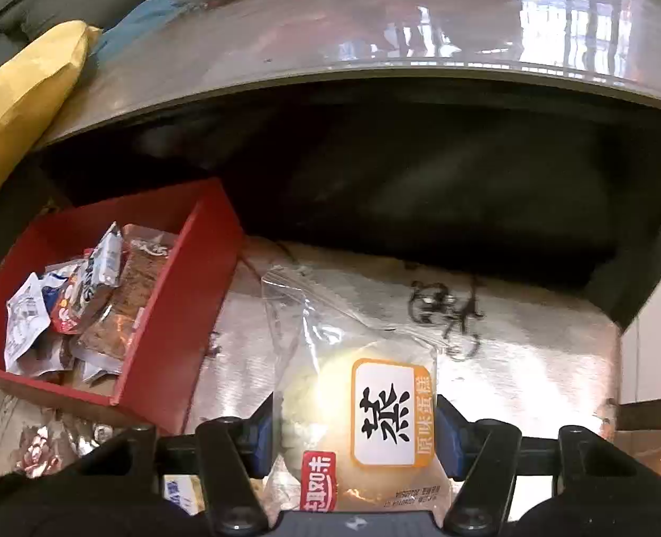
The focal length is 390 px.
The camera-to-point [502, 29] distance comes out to 0.16 metres.
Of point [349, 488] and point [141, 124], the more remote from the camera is point [141, 124].
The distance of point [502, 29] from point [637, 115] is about 0.08 metres.
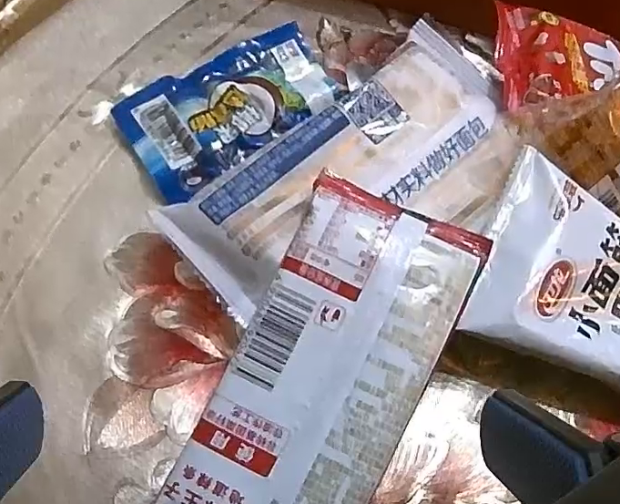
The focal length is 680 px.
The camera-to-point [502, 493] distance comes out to 0.21 metres.
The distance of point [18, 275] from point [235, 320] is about 0.09 metres.
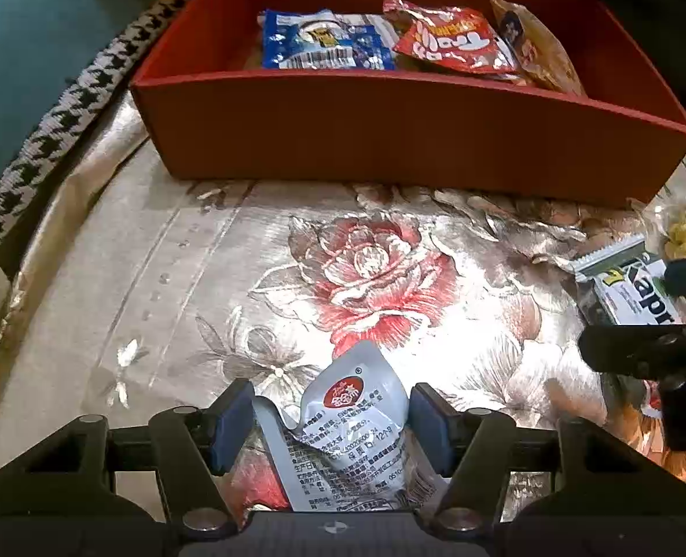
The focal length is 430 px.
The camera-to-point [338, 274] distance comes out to 0.20 metres.
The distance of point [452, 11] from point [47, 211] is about 0.29 metres.
